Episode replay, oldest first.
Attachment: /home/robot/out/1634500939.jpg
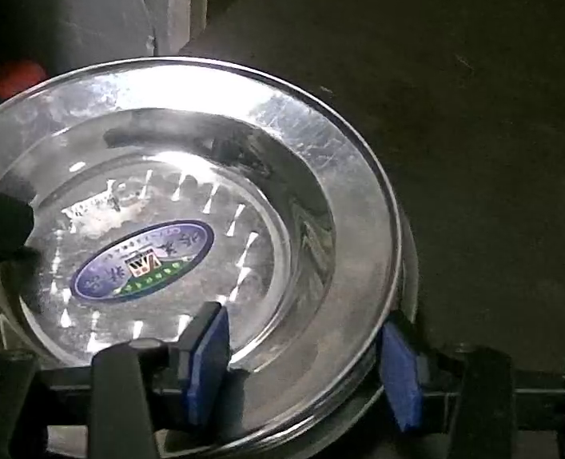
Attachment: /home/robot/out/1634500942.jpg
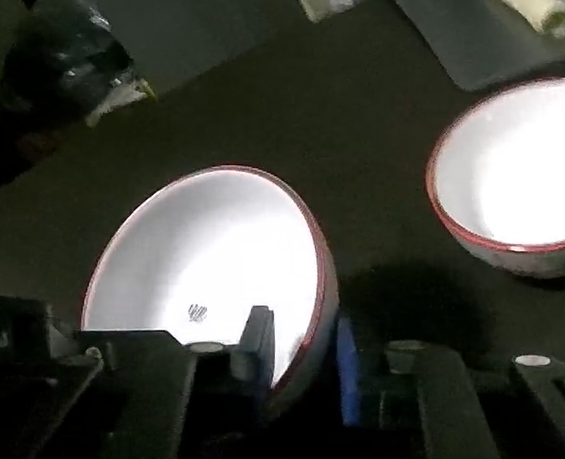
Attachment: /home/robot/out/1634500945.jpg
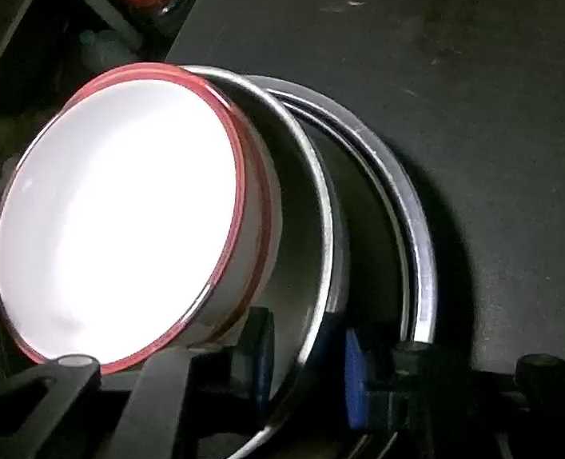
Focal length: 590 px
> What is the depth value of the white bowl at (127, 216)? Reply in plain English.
From where the picture was taken, the white bowl at (127, 216) is about 146 millimeters away.
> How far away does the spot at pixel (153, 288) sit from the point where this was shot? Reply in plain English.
From the viewpoint of this photo, the spot at pixel (153, 288) is 135 millimeters away.
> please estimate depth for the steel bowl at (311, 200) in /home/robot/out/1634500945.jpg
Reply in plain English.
From where the picture was taken, the steel bowl at (311, 200) in /home/robot/out/1634500945.jpg is about 145 millimeters away.
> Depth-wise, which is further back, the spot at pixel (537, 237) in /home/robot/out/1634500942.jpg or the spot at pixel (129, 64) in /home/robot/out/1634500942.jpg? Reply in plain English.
Of the two, the spot at pixel (537, 237) in /home/robot/out/1634500942.jpg and the spot at pixel (129, 64) in /home/robot/out/1634500942.jpg, the farther is the spot at pixel (129, 64) in /home/robot/out/1634500942.jpg.
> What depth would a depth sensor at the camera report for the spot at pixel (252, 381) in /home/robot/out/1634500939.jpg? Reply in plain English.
The range from the camera to the spot at pixel (252, 381) in /home/robot/out/1634500939.jpg is 148 millimeters.
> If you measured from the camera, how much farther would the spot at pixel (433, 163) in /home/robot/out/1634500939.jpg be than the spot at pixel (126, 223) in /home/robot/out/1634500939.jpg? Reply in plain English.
Along the optical axis, the spot at pixel (433, 163) in /home/robot/out/1634500939.jpg is offset behind the spot at pixel (126, 223) in /home/robot/out/1634500939.jpg by 82 millimeters.
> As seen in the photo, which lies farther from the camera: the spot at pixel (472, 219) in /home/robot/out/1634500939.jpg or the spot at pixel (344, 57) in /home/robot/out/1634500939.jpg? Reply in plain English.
Checking the spot at pixel (472, 219) in /home/robot/out/1634500939.jpg against the spot at pixel (344, 57) in /home/robot/out/1634500939.jpg, the farther from the camera turns out to be the spot at pixel (344, 57) in /home/robot/out/1634500939.jpg.
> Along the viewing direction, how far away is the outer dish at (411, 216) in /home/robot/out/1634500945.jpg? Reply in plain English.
The distance from the camera to the outer dish at (411, 216) in /home/robot/out/1634500945.jpg is 163 millimeters.
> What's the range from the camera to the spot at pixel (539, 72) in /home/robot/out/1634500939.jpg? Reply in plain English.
From the lens, the spot at pixel (539, 72) in /home/robot/out/1634500939.jpg is about 339 millimeters away.
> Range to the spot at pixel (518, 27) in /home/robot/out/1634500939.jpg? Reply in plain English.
The distance between the lens and the spot at pixel (518, 27) in /home/robot/out/1634500939.jpg is 372 millimeters.
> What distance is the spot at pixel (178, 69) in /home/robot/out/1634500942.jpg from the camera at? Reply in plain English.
Seen from the camera, the spot at pixel (178, 69) in /home/robot/out/1634500942.jpg lies at a depth of 1130 millimeters.
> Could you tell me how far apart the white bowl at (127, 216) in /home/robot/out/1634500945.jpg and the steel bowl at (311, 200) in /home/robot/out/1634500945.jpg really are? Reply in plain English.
The estimated distance from the steel bowl at (311, 200) in /home/robot/out/1634500945.jpg to the white bowl at (127, 216) in /home/robot/out/1634500945.jpg is 46 millimeters.
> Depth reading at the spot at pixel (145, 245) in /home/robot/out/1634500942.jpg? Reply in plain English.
Relative to the camera, the spot at pixel (145, 245) in /home/robot/out/1634500942.jpg sits at a depth of 188 millimeters.
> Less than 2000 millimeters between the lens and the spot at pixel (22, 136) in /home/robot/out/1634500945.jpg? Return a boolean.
true
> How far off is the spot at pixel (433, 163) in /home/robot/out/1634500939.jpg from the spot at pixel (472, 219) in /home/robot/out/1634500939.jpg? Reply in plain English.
The distance of the spot at pixel (472, 219) in /home/robot/out/1634500939.jpg from the spot at pixel (433, 163) in /home/robot/out/1634500939.jpg is about 36 millimeters.
